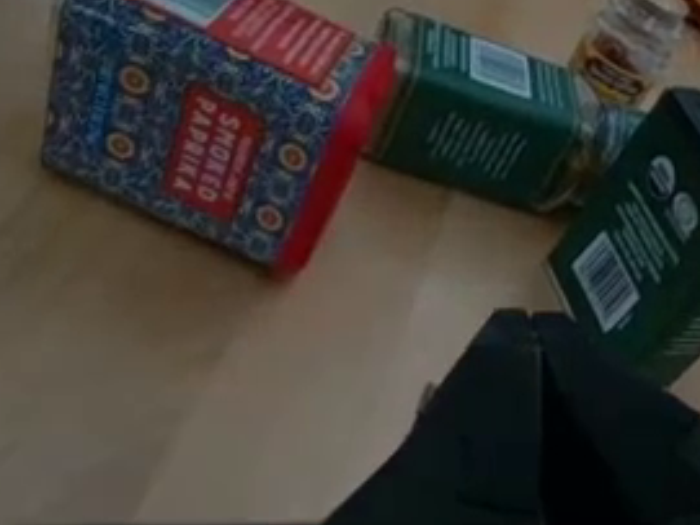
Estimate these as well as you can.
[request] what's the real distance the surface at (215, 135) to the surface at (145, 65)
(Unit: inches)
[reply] 0.9
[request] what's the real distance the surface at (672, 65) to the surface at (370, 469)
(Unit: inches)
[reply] 13.1
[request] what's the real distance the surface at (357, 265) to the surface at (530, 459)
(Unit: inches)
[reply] 7.8
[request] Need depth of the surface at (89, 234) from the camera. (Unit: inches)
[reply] 9.5
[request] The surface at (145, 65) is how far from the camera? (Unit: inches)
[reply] 8.4
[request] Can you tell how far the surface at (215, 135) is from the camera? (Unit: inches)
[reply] 8.7
